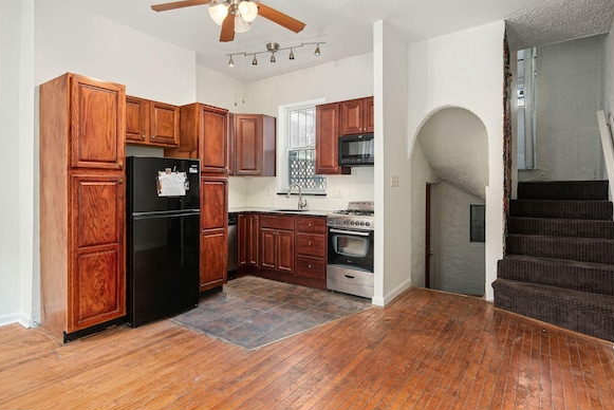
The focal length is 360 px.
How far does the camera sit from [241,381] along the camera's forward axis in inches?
91.8

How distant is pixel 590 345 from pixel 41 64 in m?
5.26

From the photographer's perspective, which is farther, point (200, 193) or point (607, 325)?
point (200, 193)

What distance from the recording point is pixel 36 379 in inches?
91.2

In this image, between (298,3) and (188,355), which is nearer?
(188,355)

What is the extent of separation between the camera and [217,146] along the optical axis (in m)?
4.19

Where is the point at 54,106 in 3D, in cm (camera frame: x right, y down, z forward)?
(-212, -83, 296)

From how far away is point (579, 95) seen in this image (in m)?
5.29

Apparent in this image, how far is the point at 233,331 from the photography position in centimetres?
316

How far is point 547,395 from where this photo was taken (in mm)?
2210

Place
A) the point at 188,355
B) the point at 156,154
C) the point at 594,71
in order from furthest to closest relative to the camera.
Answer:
the point at 594,71
the point at 156,154
the point at 188,355

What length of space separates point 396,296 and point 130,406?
2973mm

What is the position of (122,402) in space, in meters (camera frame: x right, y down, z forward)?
(-1.10, 1.17, 2.09)

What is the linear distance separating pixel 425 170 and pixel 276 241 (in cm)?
234

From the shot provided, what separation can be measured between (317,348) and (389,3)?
3206 millimetres

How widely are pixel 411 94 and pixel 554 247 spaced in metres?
2.33

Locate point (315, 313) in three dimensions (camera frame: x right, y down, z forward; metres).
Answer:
(0.08, 1.11, 3.65)

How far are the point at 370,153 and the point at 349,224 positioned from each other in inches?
35.7

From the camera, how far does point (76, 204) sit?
9.43ft

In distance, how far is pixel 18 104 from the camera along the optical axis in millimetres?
3273

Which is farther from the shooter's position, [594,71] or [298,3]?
[594,71]

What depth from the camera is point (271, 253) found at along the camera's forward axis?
16.1ft

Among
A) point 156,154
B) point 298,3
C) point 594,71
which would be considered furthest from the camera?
point 594,71
